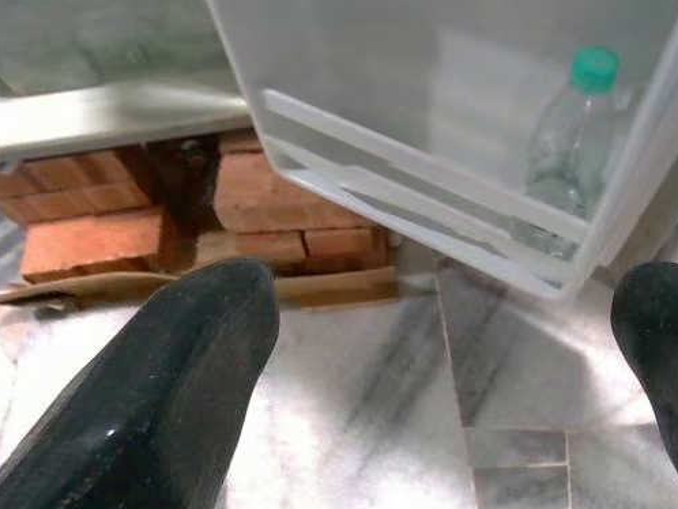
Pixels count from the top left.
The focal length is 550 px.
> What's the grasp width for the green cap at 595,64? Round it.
0.03 m
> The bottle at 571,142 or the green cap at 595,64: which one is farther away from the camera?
The bottle
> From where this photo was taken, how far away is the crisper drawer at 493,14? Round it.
0.41 m
